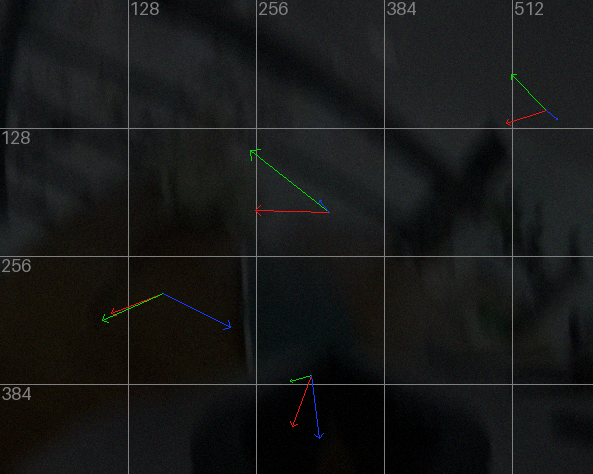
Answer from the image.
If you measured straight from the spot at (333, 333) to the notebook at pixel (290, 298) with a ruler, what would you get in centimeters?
About 6.0 cm
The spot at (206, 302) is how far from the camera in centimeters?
About 23.1 cm
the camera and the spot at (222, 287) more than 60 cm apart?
No
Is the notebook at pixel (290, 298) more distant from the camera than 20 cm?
Yes
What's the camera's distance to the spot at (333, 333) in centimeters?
About 25.7 cm
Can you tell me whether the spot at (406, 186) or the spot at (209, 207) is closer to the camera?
The spot at (209, 207)
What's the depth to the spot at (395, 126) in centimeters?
About 55.3 cm
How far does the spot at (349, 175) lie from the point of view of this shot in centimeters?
About 227.6 cm
